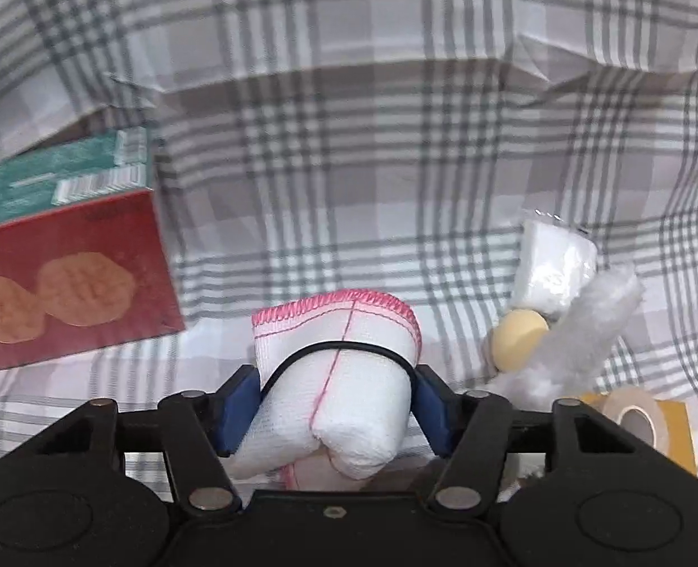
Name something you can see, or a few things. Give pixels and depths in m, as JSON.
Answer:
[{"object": "red box", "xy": [46, 282], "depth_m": 0.150}, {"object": "rolled white cloth", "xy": [338, 388], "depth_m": 0.124}, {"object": "plaid sheet", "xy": [389, 107], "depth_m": 0.195}]

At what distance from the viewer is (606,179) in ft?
0.736

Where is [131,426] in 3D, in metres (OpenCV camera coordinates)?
(-0.052, 0.035, 0.087)

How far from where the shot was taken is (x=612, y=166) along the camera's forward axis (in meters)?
0.218

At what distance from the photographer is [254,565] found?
0.152ft

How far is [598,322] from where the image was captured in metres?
0.124

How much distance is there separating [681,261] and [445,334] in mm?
203

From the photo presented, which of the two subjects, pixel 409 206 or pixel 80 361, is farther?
pixel 409 206

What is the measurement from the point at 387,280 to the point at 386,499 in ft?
0.617

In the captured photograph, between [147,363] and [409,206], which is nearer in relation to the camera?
[147,363]

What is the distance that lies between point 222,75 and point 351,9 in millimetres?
67

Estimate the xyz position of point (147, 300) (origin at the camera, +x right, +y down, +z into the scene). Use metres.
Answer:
(-0.097, 0.008, 0.186)

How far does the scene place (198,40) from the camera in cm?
15.9

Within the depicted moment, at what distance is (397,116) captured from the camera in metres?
0.198

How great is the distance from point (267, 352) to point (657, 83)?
26.0cm

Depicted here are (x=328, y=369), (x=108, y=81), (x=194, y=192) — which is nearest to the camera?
(x=328, y=369)

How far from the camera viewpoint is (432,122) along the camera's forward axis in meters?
0.201

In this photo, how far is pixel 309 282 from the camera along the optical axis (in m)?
0.240
